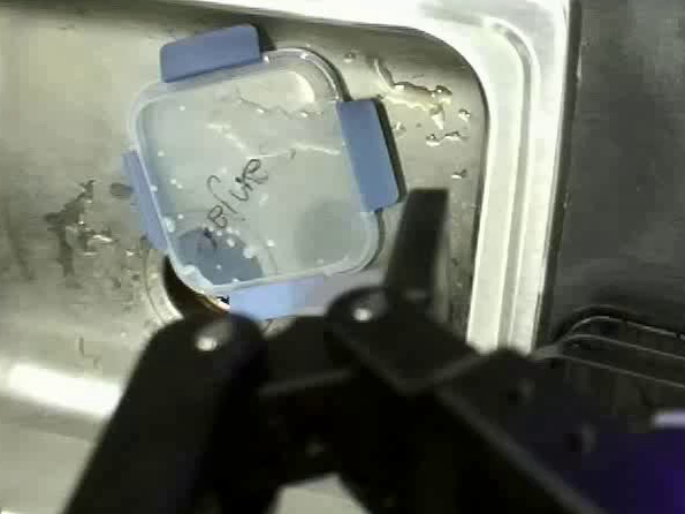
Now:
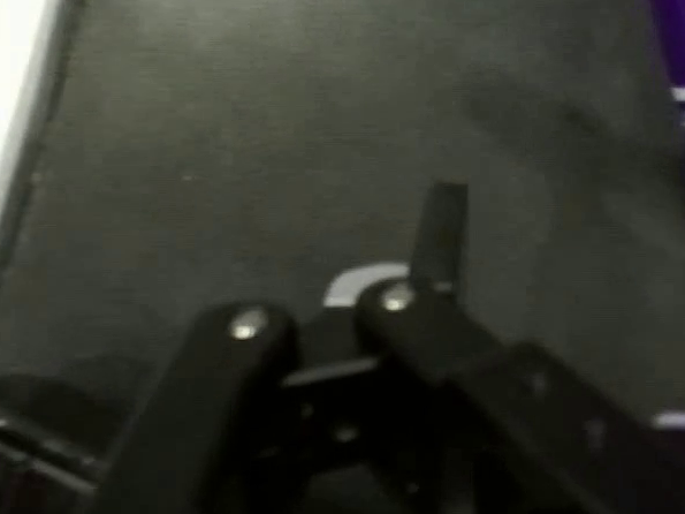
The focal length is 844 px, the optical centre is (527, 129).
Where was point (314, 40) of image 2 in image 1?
out of view
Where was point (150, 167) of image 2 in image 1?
[619, 189]
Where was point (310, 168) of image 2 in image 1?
out of view
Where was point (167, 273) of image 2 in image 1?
[636, 237]
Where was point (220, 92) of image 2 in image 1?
[646, 146]
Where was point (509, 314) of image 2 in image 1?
out of view
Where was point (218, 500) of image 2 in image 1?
on the gripper
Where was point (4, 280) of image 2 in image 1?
[558, 257]
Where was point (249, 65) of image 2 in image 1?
[657, 130]
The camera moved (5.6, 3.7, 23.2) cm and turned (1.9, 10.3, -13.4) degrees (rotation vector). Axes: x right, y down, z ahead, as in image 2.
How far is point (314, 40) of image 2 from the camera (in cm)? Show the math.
Match in image 1: out of view, so can't triangulate
Depth by eye ≈ 21.2 cm
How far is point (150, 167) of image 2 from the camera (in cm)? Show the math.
Match in image 1: (619, 189)
Lens distortion: small
Corrected for the turn = (619, 189) rotated by (-1.9, -10.3, 13.4) degrees = (449, 219)
Shift in x = 449 - 150 = 299 px
Pixels from centre = 449 - 527 = -78 px
Depth = (focal length * move right - pixels from centre * move ahead) / shift = (844 * 5.6 - (-78) * 23.2) / 299 = (4726.4 - (-1809.6)) / 299 = 6536 / 299 = 21.9 cm
